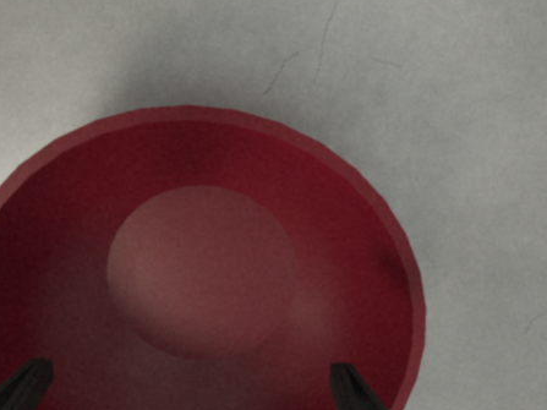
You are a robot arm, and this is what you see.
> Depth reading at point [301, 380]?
13.8 centimetres
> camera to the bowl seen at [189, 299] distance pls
13.9 centimetres
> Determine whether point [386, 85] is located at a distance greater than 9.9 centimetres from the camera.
yes
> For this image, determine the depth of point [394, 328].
11.6 centimetres
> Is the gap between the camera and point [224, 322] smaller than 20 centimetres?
yes
